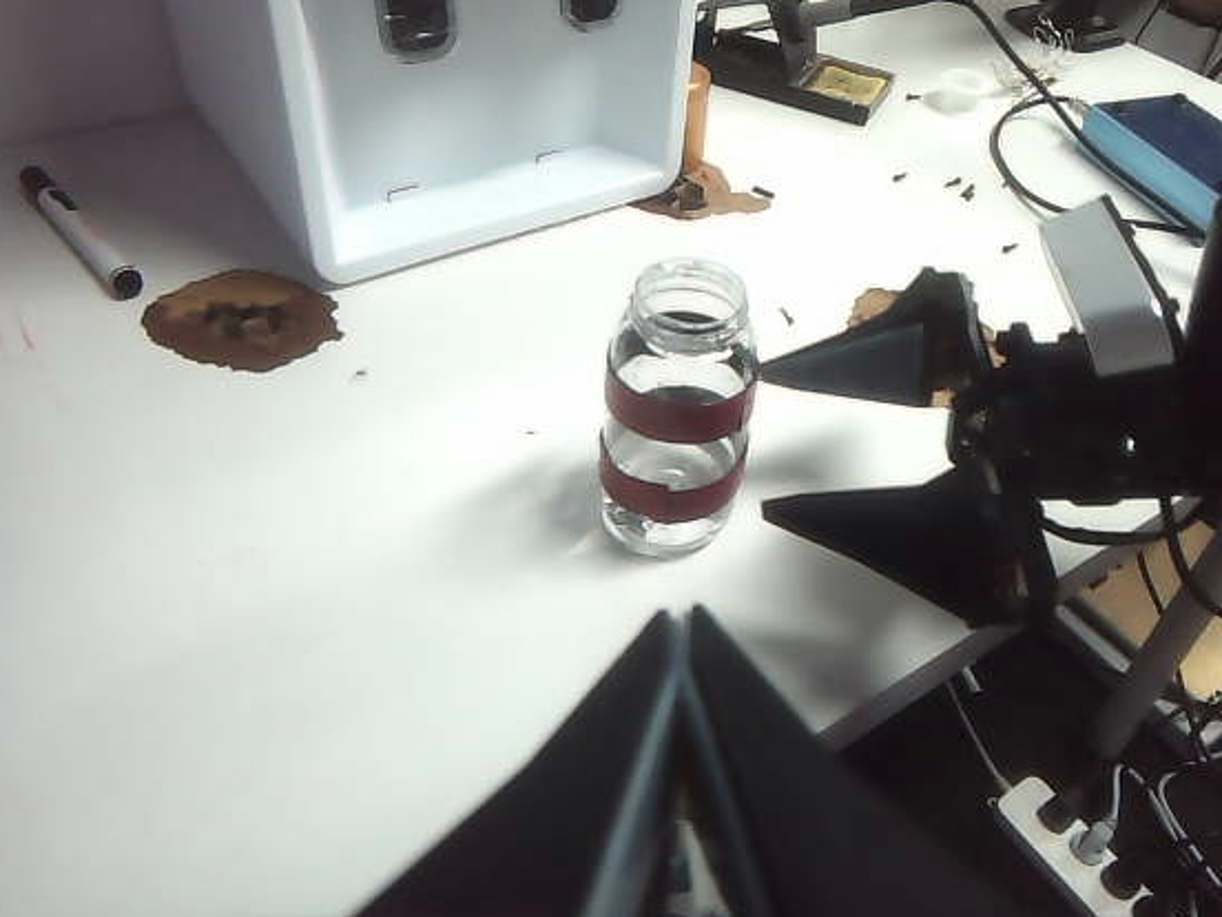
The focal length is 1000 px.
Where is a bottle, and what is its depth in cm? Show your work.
Location: (676, 410)
Edge pixels: (604, 402), (750, 412)
Span in the image = √((750 - 604)² + (412 - 402)²) = 146 px
Actual span ≈ 6.0 cm
Depth = focal length · actual span / span in the image = 1000 · 6.0 / 146 = 41.1 cm
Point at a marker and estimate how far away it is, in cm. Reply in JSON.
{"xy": [76, 229], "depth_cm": 60.6}
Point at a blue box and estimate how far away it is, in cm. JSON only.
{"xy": [1192, 147], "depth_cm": 73.0}
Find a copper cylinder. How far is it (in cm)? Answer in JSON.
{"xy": [698, 114], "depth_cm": 70.0}
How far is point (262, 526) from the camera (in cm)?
46.0
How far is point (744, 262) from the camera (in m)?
0.638
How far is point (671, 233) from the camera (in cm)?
65.8
